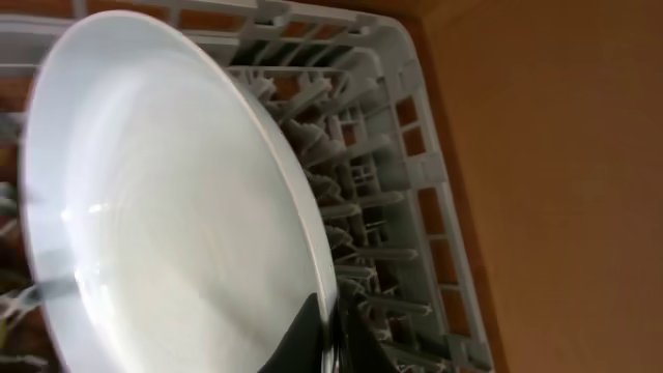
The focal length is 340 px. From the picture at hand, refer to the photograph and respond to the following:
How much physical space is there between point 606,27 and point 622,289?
28.7cm

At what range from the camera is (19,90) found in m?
0.236

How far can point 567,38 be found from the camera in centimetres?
36.8

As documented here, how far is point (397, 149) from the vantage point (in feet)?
1.158

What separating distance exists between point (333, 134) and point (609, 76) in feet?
0.966

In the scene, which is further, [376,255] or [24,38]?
[376,255]

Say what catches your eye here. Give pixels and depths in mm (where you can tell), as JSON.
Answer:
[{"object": "white plate", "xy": [177, 207]}, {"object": "dishwasher rack", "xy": [385, 197], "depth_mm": 355}]

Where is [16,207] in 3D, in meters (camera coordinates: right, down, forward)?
(-0.205, 0.015, 0.219)

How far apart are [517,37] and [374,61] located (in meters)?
0.205

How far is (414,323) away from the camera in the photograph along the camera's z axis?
1.222ft

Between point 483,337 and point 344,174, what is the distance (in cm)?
21.0

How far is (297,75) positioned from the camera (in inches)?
13.80

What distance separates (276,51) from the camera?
30.1 cm

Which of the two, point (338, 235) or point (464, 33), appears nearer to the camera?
point (338, 235)

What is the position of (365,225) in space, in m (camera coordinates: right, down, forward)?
(0.039, 0.043, 0.360)

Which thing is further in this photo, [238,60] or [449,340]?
[449,340]

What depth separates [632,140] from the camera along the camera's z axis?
1.126 feet

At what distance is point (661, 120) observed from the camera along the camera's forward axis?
32.4cm
